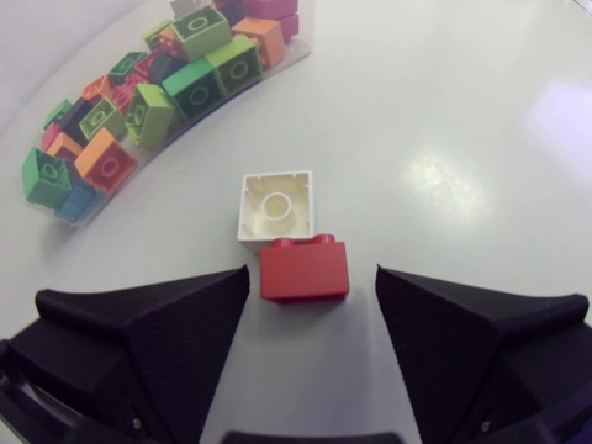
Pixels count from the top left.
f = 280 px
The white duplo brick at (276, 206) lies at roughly 0.12 m from the camera.
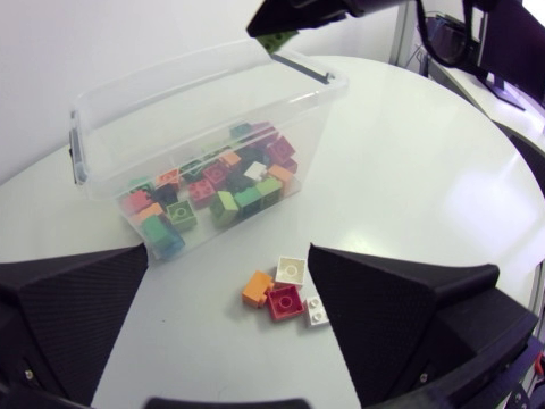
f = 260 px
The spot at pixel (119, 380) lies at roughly 0.20 m from the camera.
